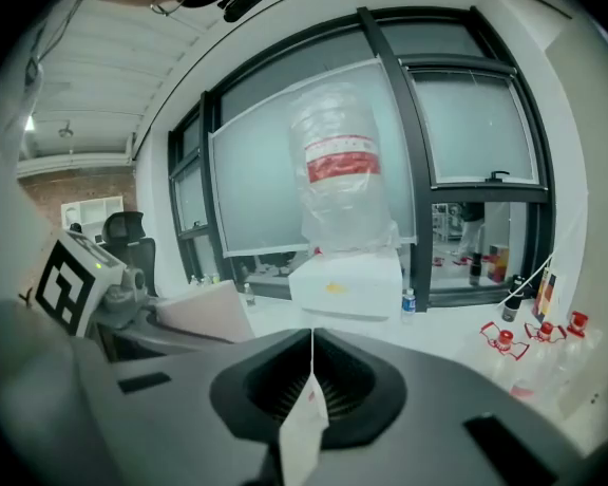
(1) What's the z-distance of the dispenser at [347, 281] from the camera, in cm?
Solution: 35.1 centimetres.
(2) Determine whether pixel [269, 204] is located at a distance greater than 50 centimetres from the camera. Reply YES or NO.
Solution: YES.
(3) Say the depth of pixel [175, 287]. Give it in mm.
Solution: 1720 millimetres.
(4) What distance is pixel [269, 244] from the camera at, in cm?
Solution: 125.0 centimetres.
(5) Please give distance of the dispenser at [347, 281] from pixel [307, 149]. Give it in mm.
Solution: 338 millimetres.
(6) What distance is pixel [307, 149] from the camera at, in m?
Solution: 0.374 metres.
